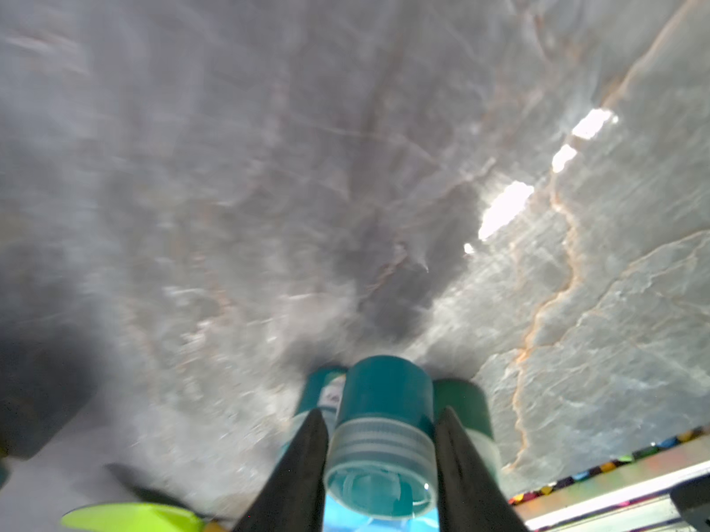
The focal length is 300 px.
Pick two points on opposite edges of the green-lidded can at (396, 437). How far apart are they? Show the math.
Physical size ~ 2.6 cm
Opposite edges: (333, 437), (432, 437)
Size in the image = 432 - 333 = 99 px
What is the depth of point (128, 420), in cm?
18.7
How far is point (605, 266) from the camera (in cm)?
10.0
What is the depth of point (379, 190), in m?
0.097
